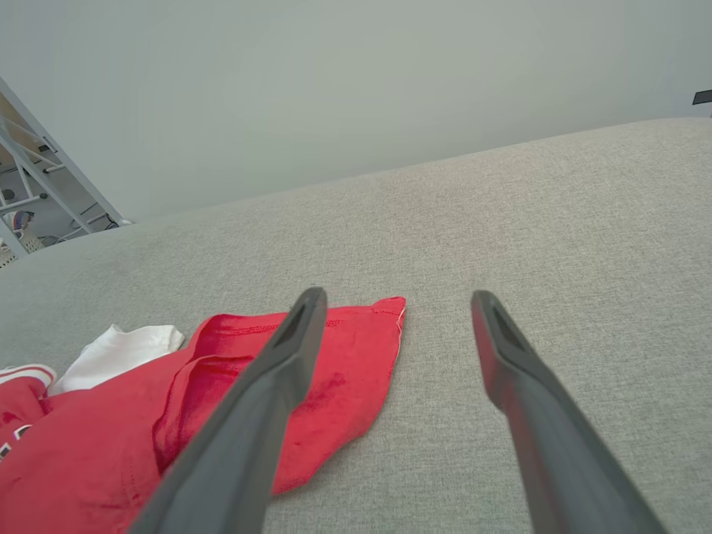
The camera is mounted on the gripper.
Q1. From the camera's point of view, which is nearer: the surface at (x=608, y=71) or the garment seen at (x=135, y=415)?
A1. The garment seen at (x=135, y=415).

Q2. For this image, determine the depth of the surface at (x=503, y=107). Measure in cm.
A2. 56.8 cm.

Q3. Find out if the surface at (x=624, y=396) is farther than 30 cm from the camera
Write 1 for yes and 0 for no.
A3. 0

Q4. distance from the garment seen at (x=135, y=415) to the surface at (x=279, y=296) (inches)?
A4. 5.2 in.

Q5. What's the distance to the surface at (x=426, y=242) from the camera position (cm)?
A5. 31.2 cm.

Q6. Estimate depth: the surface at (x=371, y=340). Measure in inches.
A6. 9.2 in.

